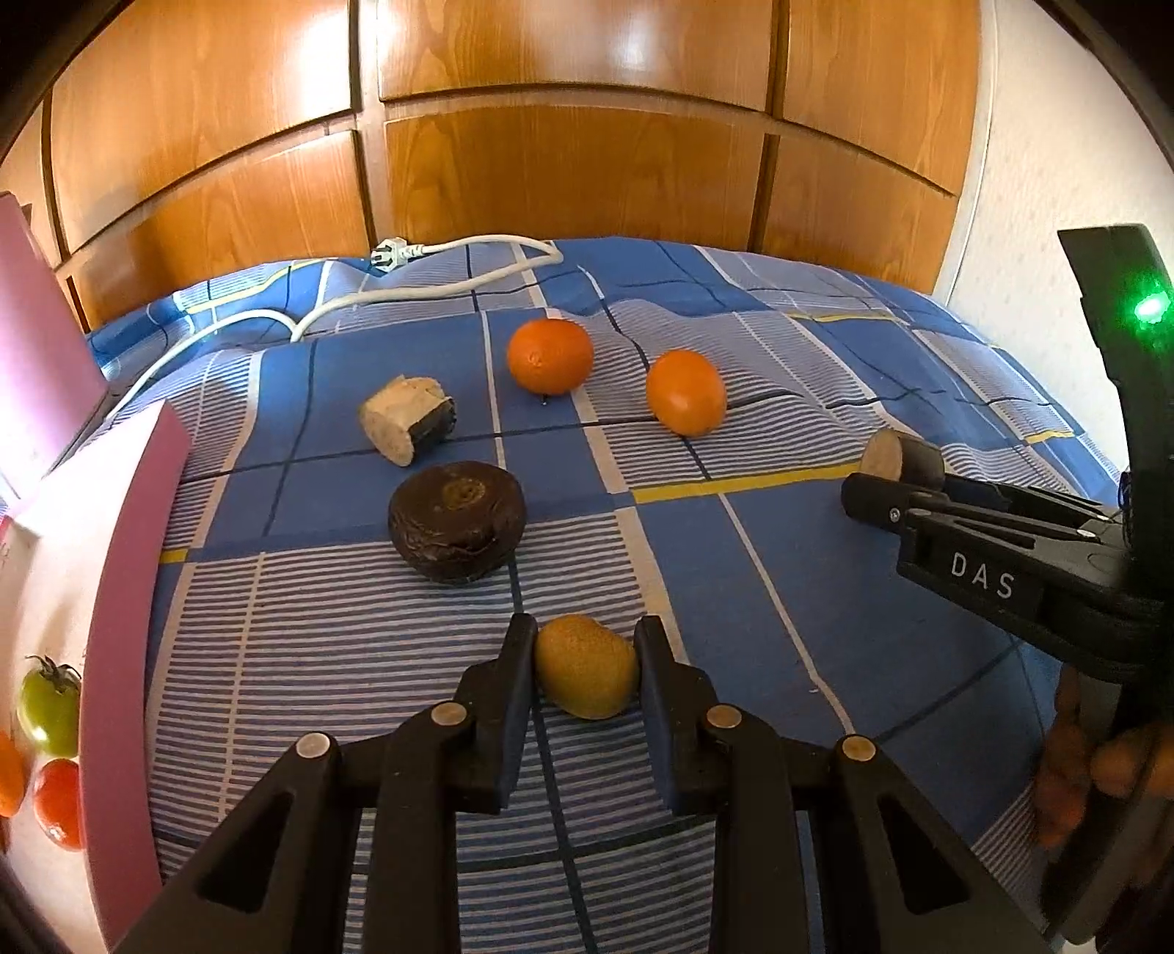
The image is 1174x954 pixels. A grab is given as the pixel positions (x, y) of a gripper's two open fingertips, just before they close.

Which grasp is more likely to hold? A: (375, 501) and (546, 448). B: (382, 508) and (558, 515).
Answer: B

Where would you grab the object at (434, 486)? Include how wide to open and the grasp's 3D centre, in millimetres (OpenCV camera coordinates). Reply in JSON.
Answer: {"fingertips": [[365, 557], [558, 503]], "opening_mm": 66, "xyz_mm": [-39, 6, 140]}

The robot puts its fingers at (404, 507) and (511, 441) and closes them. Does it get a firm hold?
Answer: No

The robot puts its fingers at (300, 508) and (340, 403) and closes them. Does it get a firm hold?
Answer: No

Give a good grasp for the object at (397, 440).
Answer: [[341, 451], [481, 409]]

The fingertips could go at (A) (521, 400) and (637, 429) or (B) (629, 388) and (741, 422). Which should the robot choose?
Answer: B

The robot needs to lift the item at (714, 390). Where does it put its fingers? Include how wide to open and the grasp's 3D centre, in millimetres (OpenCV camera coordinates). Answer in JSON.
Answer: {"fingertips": [[621, 390], [749, 418]], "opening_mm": 58, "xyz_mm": [45, -47, 189]}

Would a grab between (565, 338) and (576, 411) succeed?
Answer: Yes

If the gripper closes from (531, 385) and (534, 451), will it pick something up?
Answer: No

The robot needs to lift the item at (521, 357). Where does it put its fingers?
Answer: [[466, 387], [630, 359]]

